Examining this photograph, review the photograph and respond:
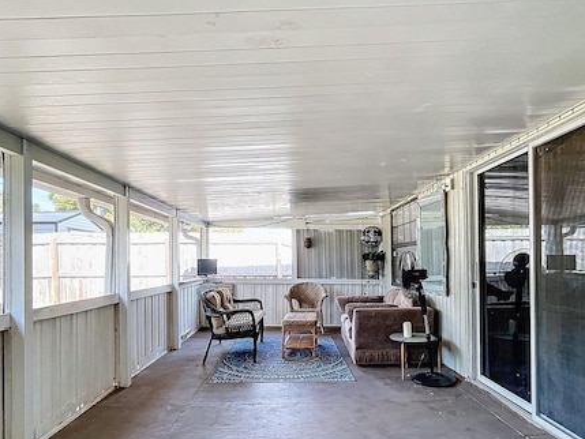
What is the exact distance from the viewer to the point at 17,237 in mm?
2677

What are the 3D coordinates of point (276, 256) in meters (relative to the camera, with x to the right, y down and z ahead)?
(-0.32, 0.78, 8.33)

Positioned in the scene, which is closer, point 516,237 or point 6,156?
point 6,156

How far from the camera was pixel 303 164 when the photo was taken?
12.1 feet

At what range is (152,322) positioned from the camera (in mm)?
5219

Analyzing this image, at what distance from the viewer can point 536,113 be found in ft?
8.52

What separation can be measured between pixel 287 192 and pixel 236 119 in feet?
8.82

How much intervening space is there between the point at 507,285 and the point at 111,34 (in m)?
3.44

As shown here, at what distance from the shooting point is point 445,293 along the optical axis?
4.63 meters

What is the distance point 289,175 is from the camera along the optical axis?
4.13 m

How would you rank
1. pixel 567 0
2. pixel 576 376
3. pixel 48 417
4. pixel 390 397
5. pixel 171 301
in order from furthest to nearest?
pixel 171 301 → pixel 390 397 → pixel 48 417 → pixel 576 376 → pixel 567 0

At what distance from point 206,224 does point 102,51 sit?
6685 millimetres

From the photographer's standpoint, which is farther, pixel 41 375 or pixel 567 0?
pixel 41 375

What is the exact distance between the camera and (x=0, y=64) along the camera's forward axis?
5.95ft

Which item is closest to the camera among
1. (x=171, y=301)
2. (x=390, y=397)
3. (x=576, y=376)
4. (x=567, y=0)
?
(x=567, y=0)

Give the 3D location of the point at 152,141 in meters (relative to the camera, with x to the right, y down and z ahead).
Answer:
(-0.96, -0.52, 2.92)

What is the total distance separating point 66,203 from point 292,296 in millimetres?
4578

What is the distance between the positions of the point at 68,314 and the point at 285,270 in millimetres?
5256

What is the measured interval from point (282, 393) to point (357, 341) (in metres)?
1.37

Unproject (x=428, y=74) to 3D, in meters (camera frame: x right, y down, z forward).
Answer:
(0.63, -0.66, 1.96)

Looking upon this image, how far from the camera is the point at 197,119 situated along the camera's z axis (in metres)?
2.50

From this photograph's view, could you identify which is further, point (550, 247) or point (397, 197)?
point (397, 197)

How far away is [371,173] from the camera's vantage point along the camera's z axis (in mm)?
4238
